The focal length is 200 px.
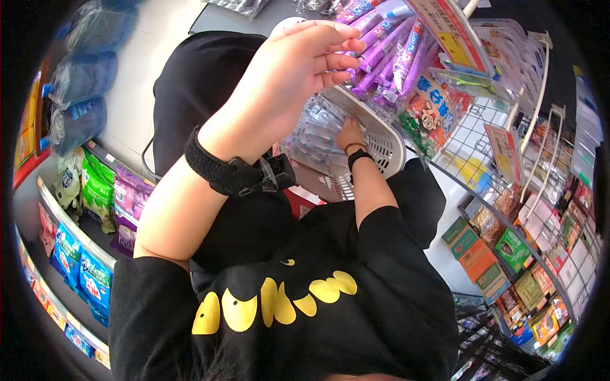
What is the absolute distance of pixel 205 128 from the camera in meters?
0.12

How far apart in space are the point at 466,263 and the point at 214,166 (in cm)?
148.8

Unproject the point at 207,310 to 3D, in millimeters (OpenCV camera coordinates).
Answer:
(-102, 120, 146)

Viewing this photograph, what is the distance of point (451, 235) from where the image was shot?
1172 millimetres

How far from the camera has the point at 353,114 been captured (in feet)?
2.06

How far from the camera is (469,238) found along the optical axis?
40.61 inches

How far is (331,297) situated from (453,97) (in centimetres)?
52.7

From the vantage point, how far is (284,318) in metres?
0.18

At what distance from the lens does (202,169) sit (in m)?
0.13

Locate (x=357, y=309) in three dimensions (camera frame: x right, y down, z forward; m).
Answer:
(0.053, 0.134, 0.186)

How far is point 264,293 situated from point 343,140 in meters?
0.43

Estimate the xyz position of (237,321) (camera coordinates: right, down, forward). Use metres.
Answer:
(-0.068, 0.121, 0.141)

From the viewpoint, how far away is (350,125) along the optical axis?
0.53 metres

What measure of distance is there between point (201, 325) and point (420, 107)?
55.0 centimetres

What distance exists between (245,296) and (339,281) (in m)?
0.12

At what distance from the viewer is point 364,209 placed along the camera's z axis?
1.096 ft

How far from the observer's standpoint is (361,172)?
0.39 metres
